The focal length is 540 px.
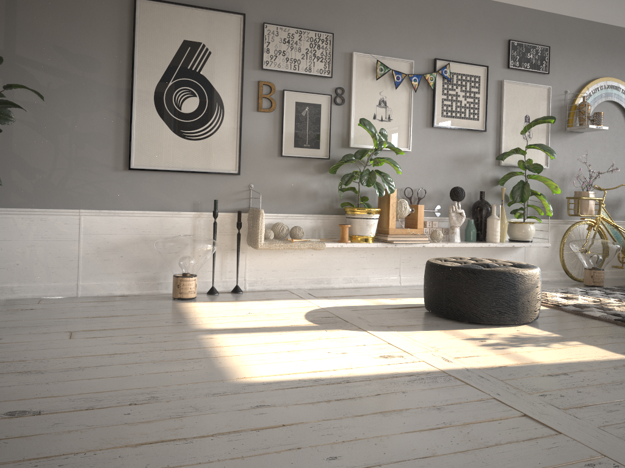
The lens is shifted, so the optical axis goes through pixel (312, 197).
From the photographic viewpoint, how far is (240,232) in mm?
4153

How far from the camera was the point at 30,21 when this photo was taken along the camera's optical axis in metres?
3.61

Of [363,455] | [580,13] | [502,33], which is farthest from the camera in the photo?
[580,13]

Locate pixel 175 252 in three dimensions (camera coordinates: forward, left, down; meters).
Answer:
(3.55, 0.90, 0.36)

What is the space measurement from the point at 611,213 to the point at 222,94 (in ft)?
13.8

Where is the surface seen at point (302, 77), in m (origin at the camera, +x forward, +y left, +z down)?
(4.33, 0.08, -0.96)

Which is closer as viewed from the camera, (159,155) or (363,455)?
(363,455)

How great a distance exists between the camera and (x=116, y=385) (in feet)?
6.64

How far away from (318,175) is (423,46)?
152 cm

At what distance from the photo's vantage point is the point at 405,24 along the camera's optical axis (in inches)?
184

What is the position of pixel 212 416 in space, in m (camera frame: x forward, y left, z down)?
(1.76, 0.32, 0.72)

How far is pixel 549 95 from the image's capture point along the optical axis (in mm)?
5248

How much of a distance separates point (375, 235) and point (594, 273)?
85.8 inches

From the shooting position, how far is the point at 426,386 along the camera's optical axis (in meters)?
2.12

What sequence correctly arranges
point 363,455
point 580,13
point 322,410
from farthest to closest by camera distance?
point 580,13 > point 322,410 > point 363,455

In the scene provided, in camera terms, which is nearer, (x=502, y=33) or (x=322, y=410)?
(x=322, y=410)

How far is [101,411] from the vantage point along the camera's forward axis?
5.84ft

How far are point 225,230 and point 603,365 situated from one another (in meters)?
2.63

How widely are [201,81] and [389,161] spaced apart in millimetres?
1530

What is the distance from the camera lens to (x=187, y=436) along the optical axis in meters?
1.61

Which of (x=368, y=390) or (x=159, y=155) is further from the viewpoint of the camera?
(x=159, y=155)

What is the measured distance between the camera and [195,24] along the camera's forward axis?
3.99 metres

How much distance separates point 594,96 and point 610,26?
788 mm
